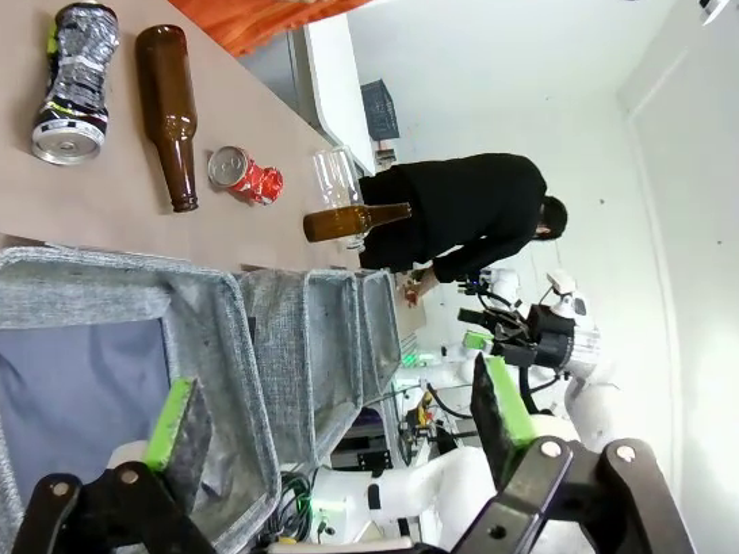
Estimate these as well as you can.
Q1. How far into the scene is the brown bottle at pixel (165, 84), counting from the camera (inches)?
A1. 17.7 in

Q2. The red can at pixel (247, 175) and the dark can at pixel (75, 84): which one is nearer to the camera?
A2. the dark can

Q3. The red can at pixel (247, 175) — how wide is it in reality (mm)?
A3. 55 mm

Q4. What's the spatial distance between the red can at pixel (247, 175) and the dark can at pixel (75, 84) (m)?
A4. 0.289 m

